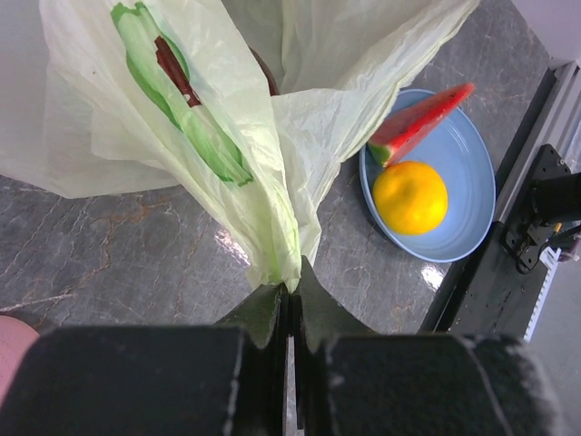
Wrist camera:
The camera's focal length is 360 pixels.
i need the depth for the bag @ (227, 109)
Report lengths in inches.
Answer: 5.5 in
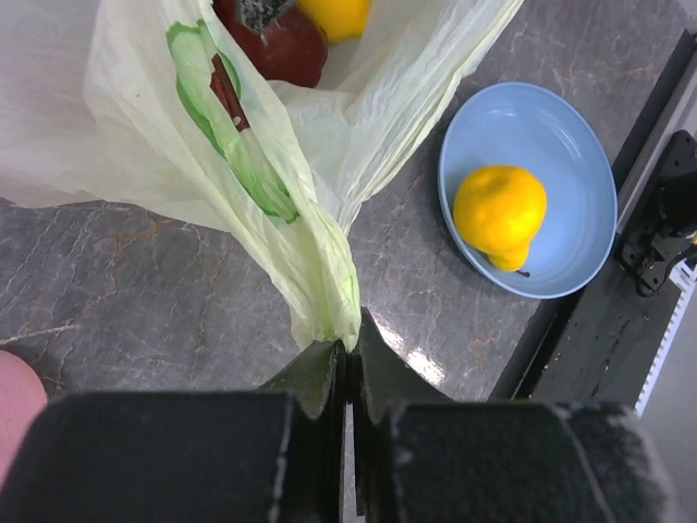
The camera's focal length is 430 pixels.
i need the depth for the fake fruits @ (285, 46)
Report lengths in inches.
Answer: 10.7 in
